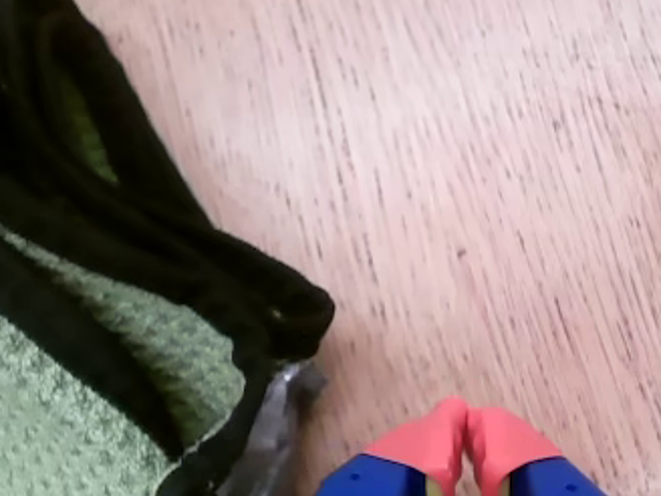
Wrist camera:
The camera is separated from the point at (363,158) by 9.7 in.
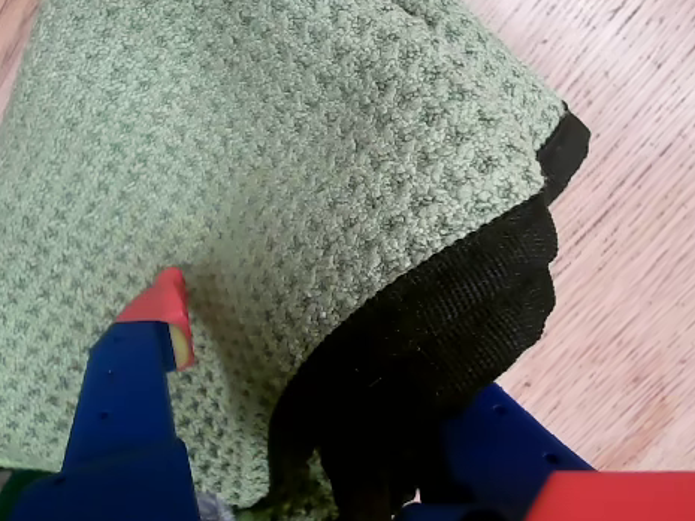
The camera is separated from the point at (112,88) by 6.9 in.
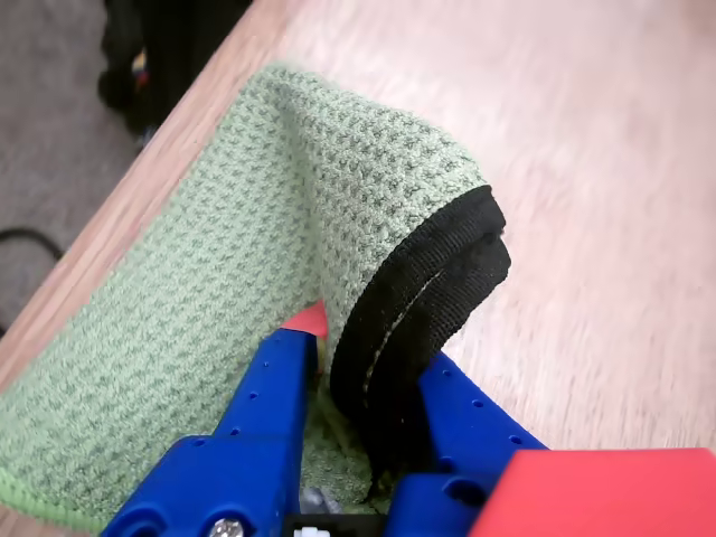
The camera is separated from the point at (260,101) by 7.2 in.
